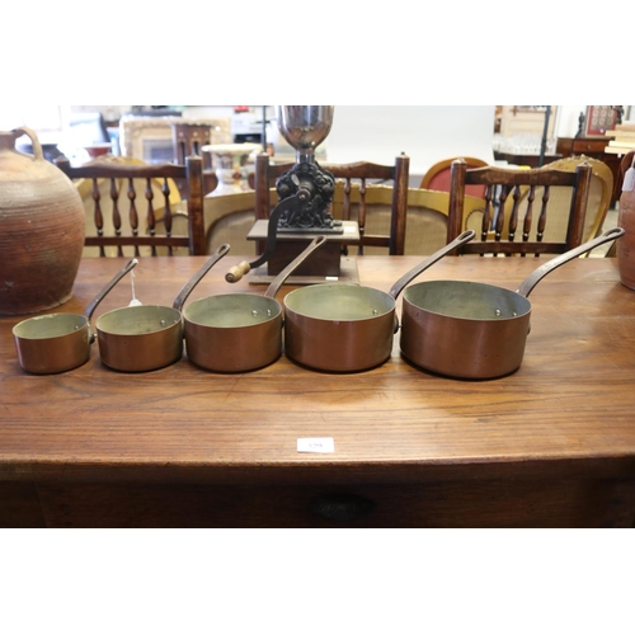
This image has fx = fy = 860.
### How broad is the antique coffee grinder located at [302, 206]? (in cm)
20.3 cm

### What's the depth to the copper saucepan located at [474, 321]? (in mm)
1325 mm

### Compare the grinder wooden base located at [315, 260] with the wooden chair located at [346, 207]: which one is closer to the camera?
the grinder wooden base

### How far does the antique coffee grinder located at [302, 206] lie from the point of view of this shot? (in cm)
176.6 cm

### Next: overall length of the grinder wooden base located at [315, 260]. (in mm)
231 mm

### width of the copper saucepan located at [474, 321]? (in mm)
166 mm

